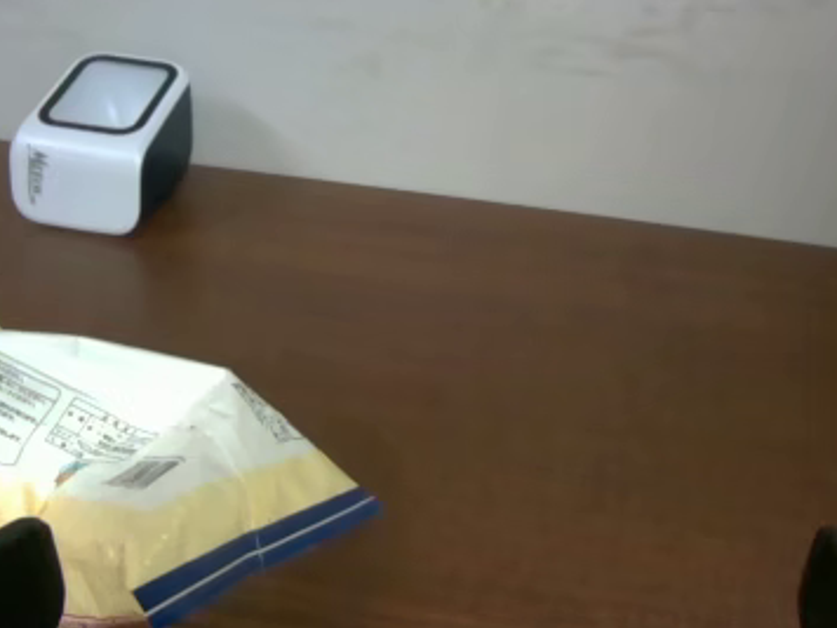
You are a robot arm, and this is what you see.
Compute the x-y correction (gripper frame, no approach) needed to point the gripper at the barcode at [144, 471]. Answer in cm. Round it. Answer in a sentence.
You'd move 10 cm to the left and 9 cm down.
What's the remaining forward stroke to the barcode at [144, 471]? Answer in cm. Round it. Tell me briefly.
13 cm or so.
